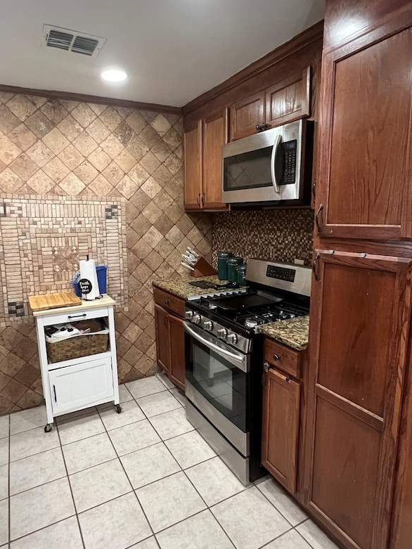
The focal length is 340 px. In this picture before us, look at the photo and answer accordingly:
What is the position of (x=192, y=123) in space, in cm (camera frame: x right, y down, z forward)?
(-11, -126, 283)

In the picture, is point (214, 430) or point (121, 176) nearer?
point (214, 430)

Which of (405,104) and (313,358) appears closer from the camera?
(405,104)

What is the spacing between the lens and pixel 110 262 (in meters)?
2.90

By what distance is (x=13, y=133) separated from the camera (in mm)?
2423

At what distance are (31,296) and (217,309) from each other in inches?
58.6

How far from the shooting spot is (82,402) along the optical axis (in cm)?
253

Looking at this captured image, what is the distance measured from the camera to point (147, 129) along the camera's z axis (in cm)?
288

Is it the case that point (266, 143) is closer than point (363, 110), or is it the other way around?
point (363, 110)

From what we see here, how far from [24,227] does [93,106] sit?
1084 mm

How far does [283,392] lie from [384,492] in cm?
56

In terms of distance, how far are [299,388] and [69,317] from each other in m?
1.62

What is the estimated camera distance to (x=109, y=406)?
2.77m

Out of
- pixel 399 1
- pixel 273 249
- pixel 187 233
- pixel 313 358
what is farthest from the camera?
pixel 187 233

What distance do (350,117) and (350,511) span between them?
158 cm

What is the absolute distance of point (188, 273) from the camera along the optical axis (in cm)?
325

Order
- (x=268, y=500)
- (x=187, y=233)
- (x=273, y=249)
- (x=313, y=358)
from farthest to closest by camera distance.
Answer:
(x=187, y=233) > (x=273, y=249) > (x=268, y=500) > (x=313, y=358)

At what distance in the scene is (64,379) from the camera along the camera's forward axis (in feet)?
8.00

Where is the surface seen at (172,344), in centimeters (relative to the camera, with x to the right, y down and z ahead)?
(-28, 57, 283)

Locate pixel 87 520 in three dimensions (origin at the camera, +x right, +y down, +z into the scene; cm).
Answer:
(-60, 124, 175)

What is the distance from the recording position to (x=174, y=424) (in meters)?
2.53

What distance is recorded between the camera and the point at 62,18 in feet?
5.06

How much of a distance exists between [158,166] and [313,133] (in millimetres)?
1589
